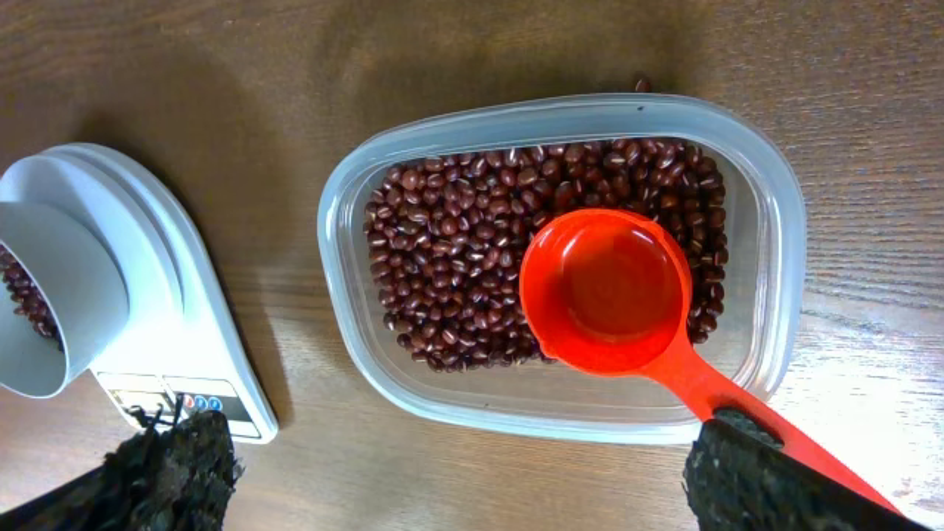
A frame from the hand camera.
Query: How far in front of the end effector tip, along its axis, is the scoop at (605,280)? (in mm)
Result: 90mm
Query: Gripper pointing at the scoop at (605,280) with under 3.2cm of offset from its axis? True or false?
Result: False
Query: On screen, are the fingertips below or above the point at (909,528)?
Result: Above
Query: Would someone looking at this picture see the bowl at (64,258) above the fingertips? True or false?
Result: True
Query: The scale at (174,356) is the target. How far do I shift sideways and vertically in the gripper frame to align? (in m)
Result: Left 0.203m; down 0.122m
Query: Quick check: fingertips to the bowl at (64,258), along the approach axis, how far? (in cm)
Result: 15.9cm
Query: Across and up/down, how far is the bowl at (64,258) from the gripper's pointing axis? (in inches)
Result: Left 8.6in; down 1.2in
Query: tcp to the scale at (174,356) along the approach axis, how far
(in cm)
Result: 19.8cm
